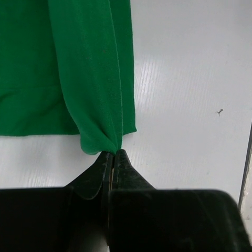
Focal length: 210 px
**How far back from the lens is the spot at (7, 71)? No need to be exact. Reply in plain English.**
From the lens, the spot at (7, 71) is about 25 cm away.

**Length of the straight line joining the spot at (7, 71) and the spot at (232, 123)? No need to be exact. Reply in plain English.**
The segment joining the spot at (7, 71) and the spot at (232, 123) has a length of 36 cm.

**Which is at less depth: the spot at (42, 124) or the spot at (239, 95)? Reply in plain English.**
In the comparison between the spot at (42, 124) and the spot at (239, 95), the closer to the camera is the spot at (42, 124).

**What is the depth value of the spot at (244, 96)? No need to be exact. Reply in plain English.**
The distance between the camera and the spot at (244, 96) comes out to 37 cm.

**What's the camera depth reading for the spot at (232, 123)? No need to be exact. Reply in plain English.**
Along the camera's viewing axis, the spot at (232, 123) is 36 cm out.

